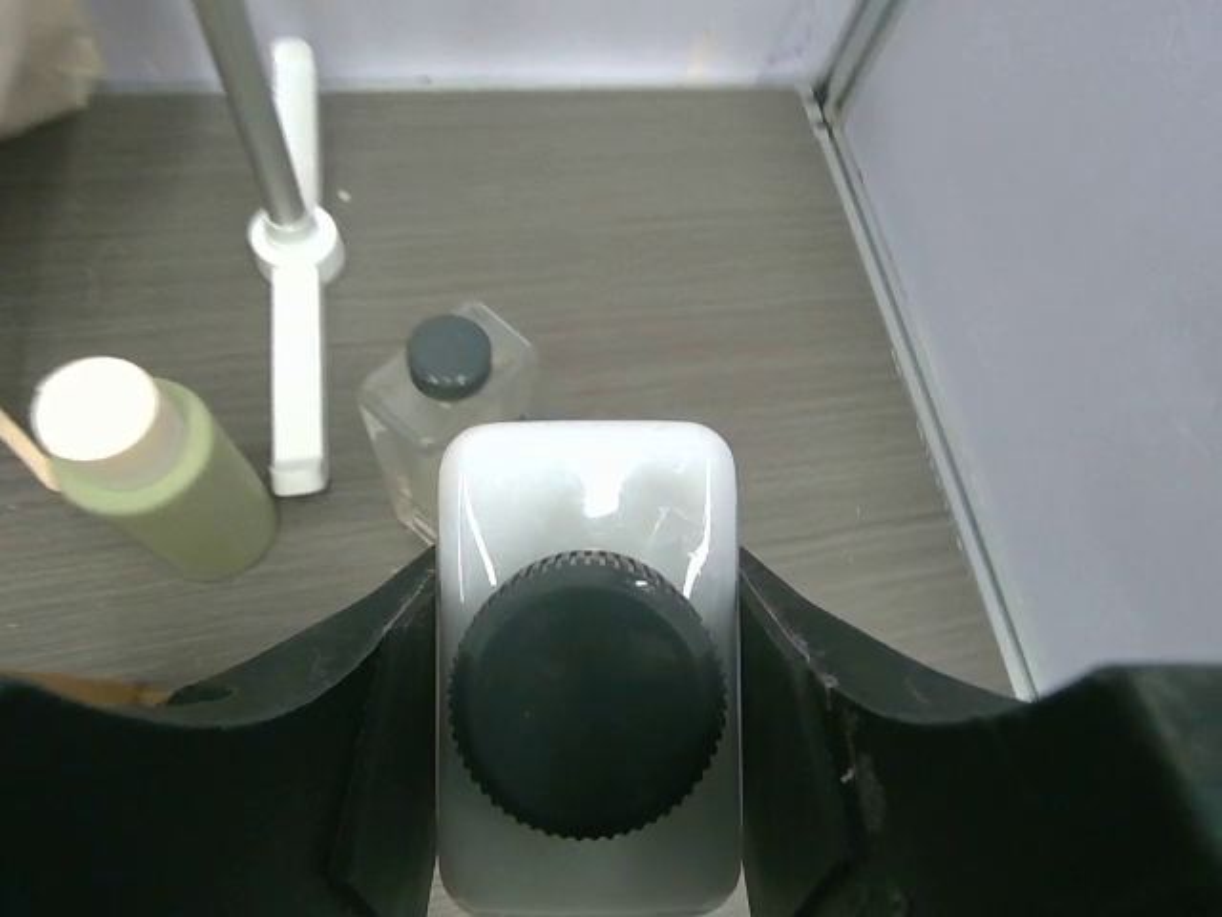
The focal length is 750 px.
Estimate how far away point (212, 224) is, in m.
0.53
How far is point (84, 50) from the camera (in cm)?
53.7
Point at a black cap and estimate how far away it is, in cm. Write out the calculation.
Position in the image: (587, 679)
Edges: (488, 599), (684, 795)
Apparent size = √((684 − 488)² + (795 − 599)²) = 277 px
Physical size ≈ 3.5 cm
Distance = focal length × physical size / apparent size = 750 × 3.5 / 277 = 9.5 cm
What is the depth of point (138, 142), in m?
0.54
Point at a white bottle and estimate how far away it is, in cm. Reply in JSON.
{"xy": [587, 535], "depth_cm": 11.4}
